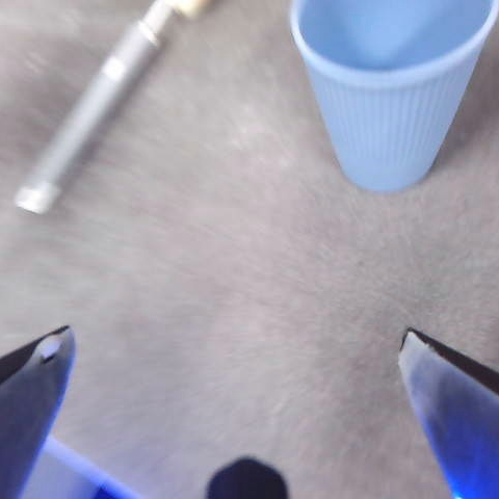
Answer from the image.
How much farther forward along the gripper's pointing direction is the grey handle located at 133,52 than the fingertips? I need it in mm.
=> 282
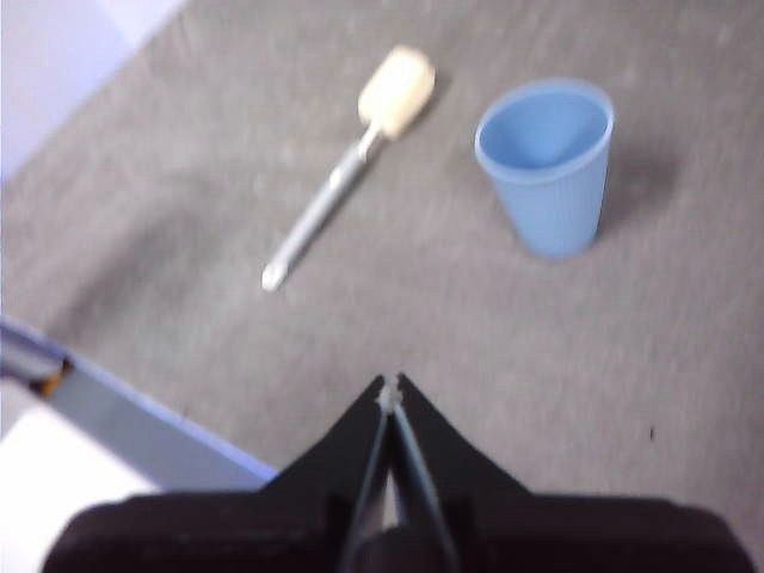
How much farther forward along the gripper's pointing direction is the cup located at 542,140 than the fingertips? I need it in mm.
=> 270
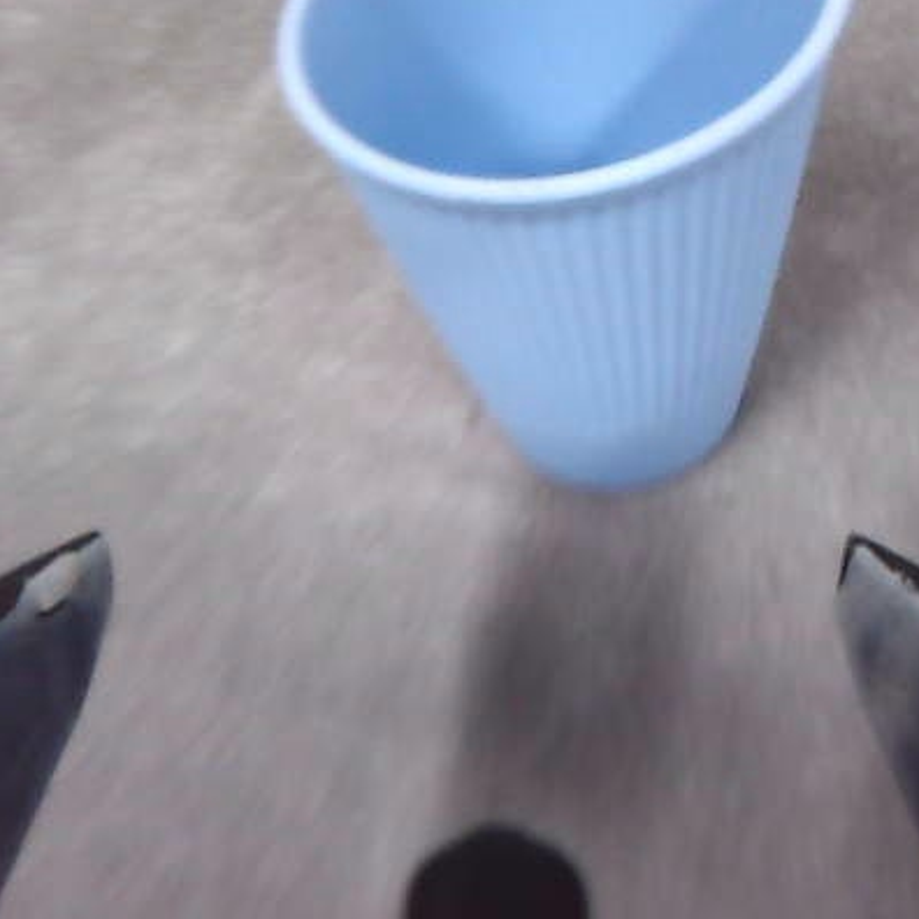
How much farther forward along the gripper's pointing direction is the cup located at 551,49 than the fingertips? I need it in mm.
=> 85
